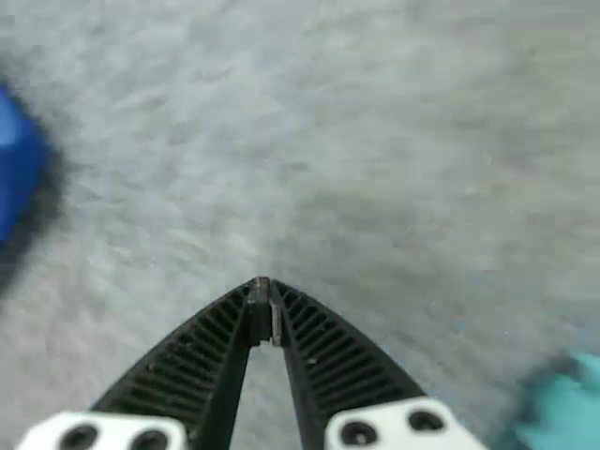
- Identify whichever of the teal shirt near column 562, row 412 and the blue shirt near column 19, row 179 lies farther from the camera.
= teal shirt
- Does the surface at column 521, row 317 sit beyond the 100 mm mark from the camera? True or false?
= true
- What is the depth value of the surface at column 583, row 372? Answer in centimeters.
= 14.1
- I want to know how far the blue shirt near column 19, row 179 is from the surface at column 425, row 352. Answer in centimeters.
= 13.2
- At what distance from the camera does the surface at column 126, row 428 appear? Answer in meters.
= 0.072
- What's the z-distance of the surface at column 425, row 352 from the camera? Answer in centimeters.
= 14.4
